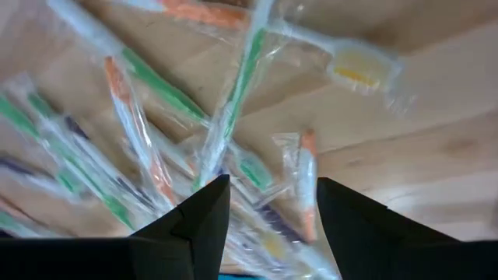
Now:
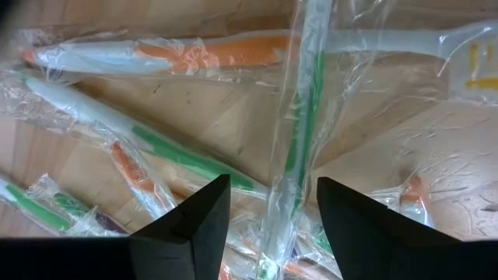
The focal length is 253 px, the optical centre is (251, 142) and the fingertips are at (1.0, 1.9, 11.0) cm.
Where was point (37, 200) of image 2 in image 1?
[8, 94]
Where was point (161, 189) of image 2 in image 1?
[135, 102]
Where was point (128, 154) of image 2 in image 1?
[117, 67]
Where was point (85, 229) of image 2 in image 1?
[50, 130]
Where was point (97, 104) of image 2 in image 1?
[97, 23]
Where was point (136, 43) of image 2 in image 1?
out of view
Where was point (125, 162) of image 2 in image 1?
[113, 72]
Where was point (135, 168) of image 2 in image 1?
[119, 79]
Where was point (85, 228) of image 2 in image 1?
[51, 129]
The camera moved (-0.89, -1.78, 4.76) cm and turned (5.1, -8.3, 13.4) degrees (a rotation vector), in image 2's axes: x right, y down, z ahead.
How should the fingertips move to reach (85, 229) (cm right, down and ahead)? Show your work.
Match in image 1: (50, 130)
Lens distortion: small
With the camera's turn undone = (50, 130) rotated by (-5.1, 8.3, -13.4) degrees = (107, 191)
Shift in y = 191 - 229 = -38 px
Pixels from centre = 191 - 142 = 49 px
Depth = (focal length * move down - pixels from centre * move ahead) / shift = (253 * (-1.78) - 49 * 4.76) / (-38) = (-450.34 - 233.24) / (-38) = -683.58 / (-38) = 18.0 cm
Right of the camera: about -12.0 cm
Down from the camera: about 6.3 cm
From the fingertips = (right, down, depth) - fingertips = (-12.0, 6.3, 18.0) - (1.0, 1.9, 11.0) = (-13.0, 4.4, 7.0) cm
Is that point where the fingertips would close? no
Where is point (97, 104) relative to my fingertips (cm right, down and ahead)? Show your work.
Match in image 1: (97, 23)
Lens distortion: small
With the camera's turn undone = (97, 23) rotated by (-5.1, 8.3, -13.4) degrees = (129, 87)
Shift in x = 129 - 97 = 32 px
Pixels from centre = 129 - 251 = -122 px
Depth = (focal length * move right - pixels from centre * move ahead) / shift = (253 * (-0.89) - (-122) * 4.76) / 32 = (-225.17 - (-580.72)) / 32 = 355.55 / 32 = 11.1 cm
Right of the camera = (x - centre x) * depth / focal length = (97 - 251) * 11.1 / 253 = -6.8 cm
Down from the camera = (y - centre y) * depth / focal length = (104 - 142) * 11.1 / 253 = -1.7 cm
From the fingertips = (right, down, depth) - fingertips = (-6.8, -1.7, 11.1) - (1.0, 1.9, 11.0) = (-7.8, -3.6, 0.1) cm
Is that point where the fingertips would close? no
